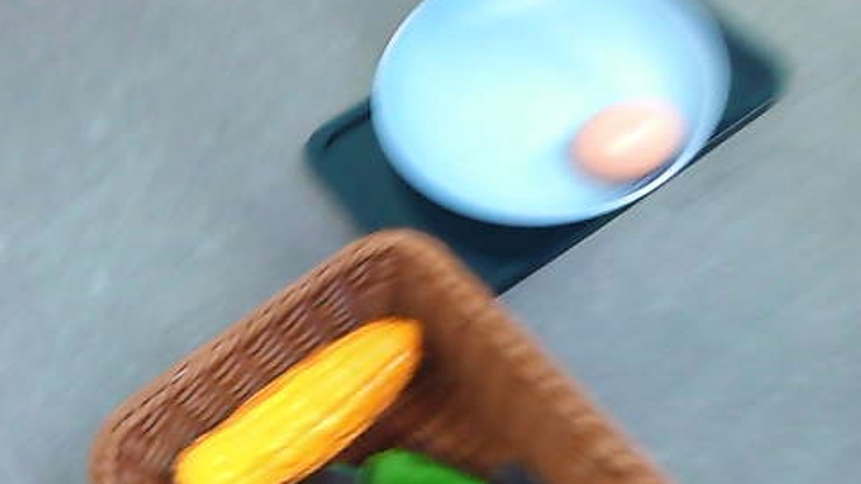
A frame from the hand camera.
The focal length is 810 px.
The pinkish-brown egg measures 4.3 cm across.
The estimate for the length of the pinkish-brown egg is 6.4 cm.
Of the pair the pinkish-brown egg and the light blue plate, the one farther out is the light blue plate.
Between the black tray and the yellow corn cob, the one that lies farther from the camera is the black tray.
